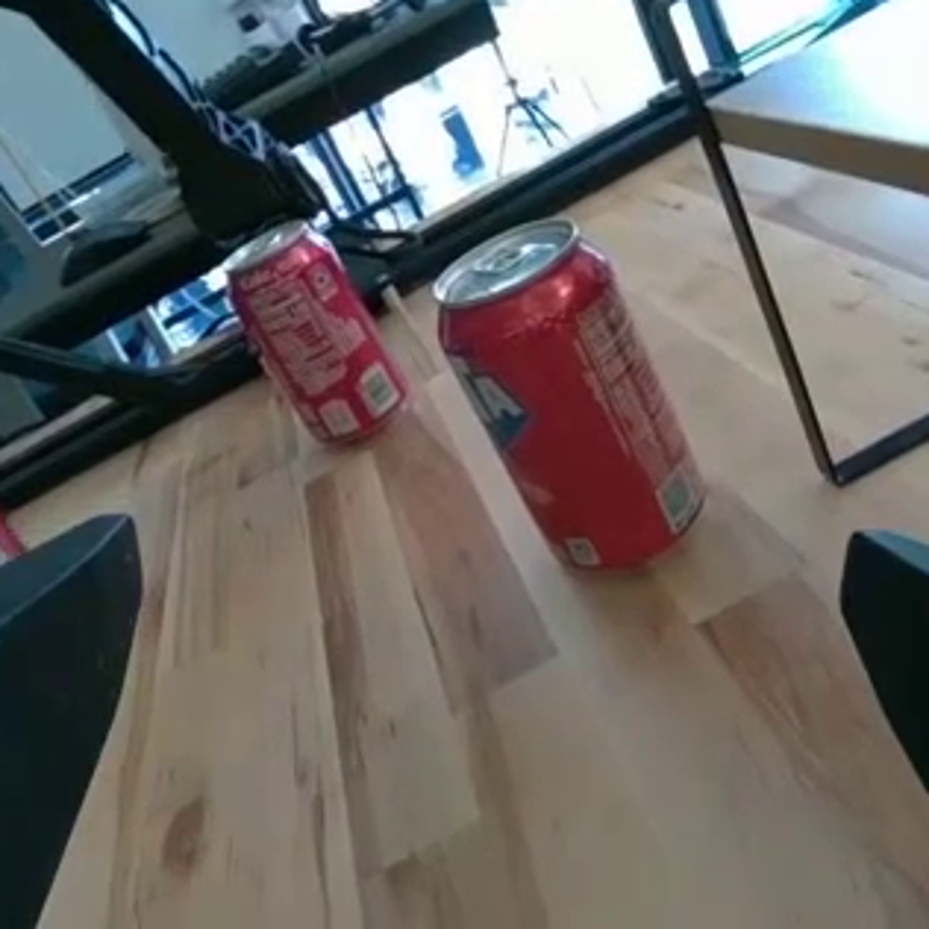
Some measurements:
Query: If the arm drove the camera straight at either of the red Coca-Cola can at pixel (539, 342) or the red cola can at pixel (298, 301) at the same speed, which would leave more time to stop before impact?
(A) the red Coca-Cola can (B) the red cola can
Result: B
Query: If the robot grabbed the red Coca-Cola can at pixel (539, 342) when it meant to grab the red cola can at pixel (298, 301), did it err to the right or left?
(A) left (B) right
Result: B
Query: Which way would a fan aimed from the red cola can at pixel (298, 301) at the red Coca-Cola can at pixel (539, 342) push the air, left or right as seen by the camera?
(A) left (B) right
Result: B
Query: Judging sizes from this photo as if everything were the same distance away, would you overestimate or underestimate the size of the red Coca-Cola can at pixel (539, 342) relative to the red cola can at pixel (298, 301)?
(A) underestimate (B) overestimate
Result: B
